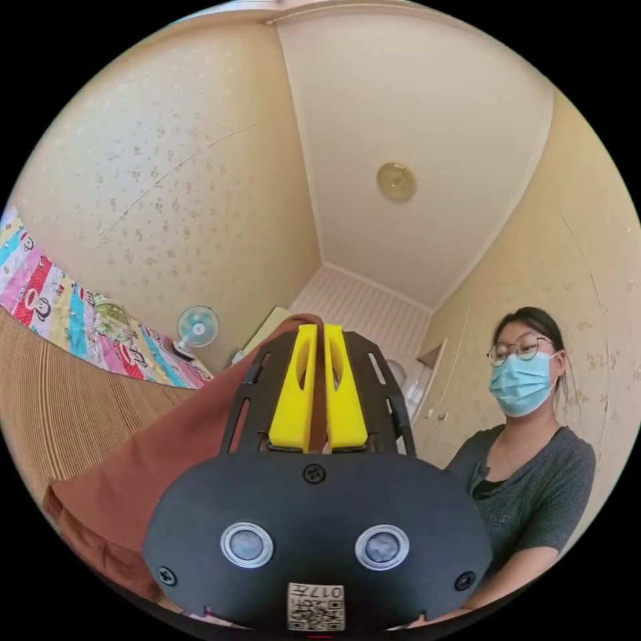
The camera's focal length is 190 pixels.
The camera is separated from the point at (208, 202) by 4.8 feet.
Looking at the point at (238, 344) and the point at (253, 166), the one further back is the point at (238, 344).
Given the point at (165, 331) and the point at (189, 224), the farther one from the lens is the point at (165, 331).
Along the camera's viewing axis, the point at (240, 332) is 9.2 feet out.
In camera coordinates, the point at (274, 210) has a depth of 7.3 feet.
